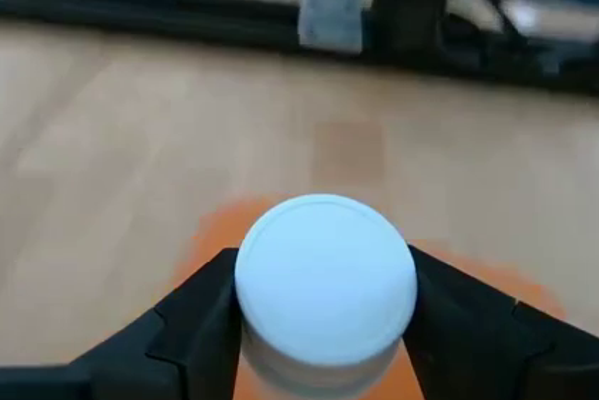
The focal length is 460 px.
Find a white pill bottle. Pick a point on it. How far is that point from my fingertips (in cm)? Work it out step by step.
Where the fingertips would meet: pixel (314, 261), depth ≈ 11.0 cm
White pill bottle: pixel (326, 269), depth ≈ 9.4 cm
Forward = object depth − fingertip depth = 9.4 − 11.0 = -1.6 cm
Right of the fingertips ≈ 0.1 cm
Down from the fingertips ≈ -0.1 cm
Distance = √(forward² + right² + down²) = √((-1.6)² + 0.1² + (-0.1)²) = 1.6 cm
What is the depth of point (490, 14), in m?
0.397
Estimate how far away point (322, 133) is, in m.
0.310
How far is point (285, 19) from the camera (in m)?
0.386
